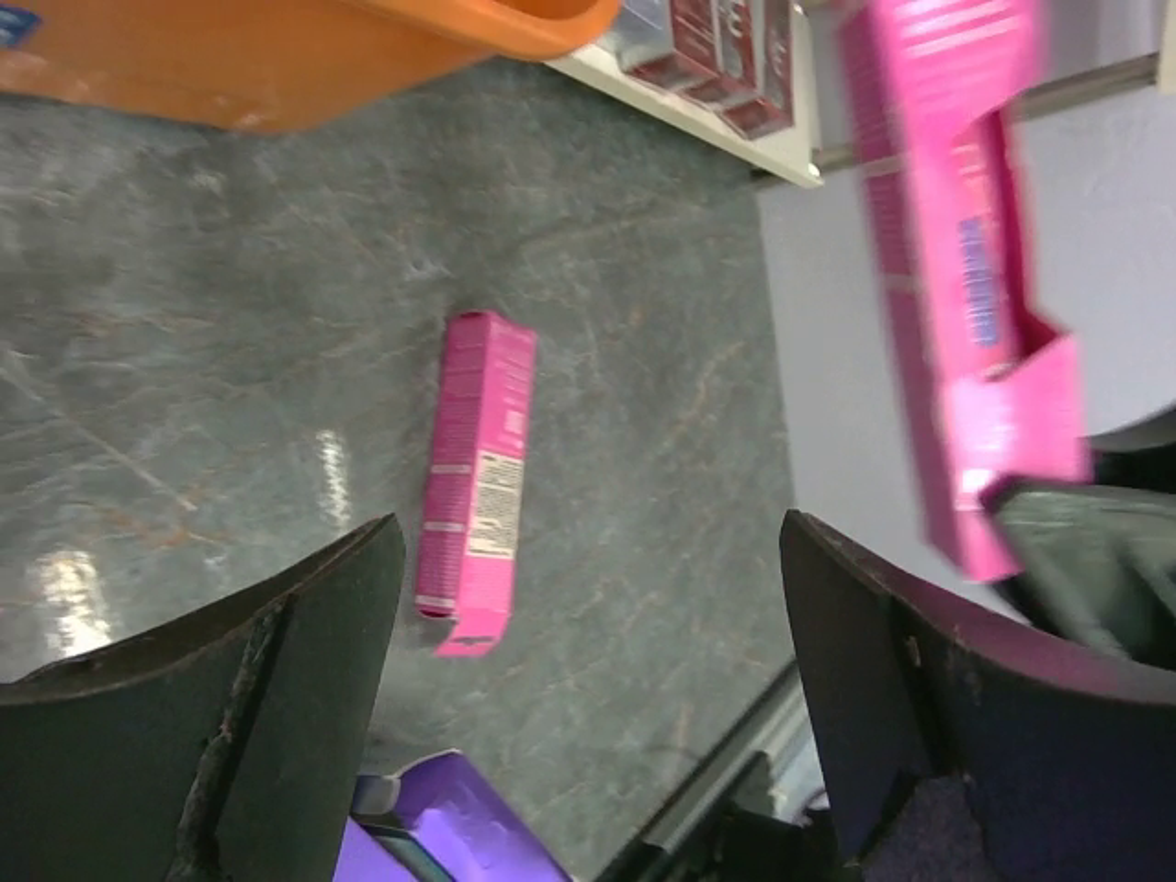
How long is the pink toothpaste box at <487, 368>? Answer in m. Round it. 0.18m.
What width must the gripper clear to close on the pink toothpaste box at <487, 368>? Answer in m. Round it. 0.05m.
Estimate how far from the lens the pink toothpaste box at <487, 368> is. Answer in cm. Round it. 38cm.
